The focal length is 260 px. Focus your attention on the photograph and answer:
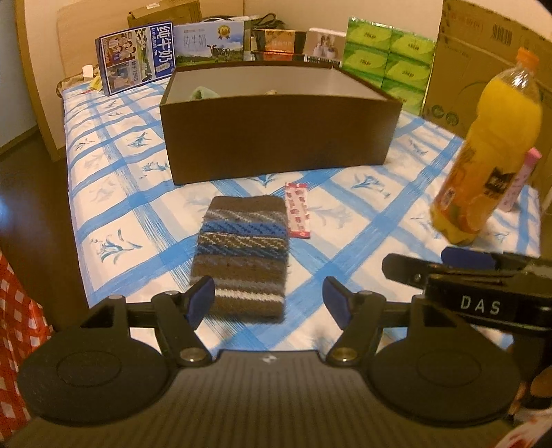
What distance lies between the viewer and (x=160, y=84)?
73.2 centimetres

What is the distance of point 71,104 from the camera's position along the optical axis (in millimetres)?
666

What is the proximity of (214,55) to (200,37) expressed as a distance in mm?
92

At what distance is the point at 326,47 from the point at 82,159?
733mm

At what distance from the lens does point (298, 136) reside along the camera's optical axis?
32.8 centimetres

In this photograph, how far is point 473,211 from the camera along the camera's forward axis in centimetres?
24.5

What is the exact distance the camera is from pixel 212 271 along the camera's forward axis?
225mm

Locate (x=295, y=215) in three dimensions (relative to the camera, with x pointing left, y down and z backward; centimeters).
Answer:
(-3.0, -0.3, -30.1)

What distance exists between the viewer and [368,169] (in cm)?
38.7

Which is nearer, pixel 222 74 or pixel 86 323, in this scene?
pixel 86 323

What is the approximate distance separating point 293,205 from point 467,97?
599mm

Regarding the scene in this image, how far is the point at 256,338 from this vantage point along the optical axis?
0.653 feet

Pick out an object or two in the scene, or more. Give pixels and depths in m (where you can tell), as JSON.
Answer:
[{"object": "red snack packet", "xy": [297, 210], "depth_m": 0.307}, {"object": "orange juice bottle", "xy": [486, 155]}, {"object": "dark brown open box", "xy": [279, 134], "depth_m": 0.320}, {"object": "cardboard box", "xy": [483, 62]}]

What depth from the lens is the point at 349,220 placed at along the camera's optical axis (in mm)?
303

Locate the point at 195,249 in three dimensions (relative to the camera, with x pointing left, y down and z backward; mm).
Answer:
(78, 33, -262)

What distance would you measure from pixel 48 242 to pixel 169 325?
1298 mm

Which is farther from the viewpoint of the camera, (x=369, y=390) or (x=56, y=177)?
(x=56, y=177)

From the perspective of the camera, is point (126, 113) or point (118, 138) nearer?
point (118, 138)
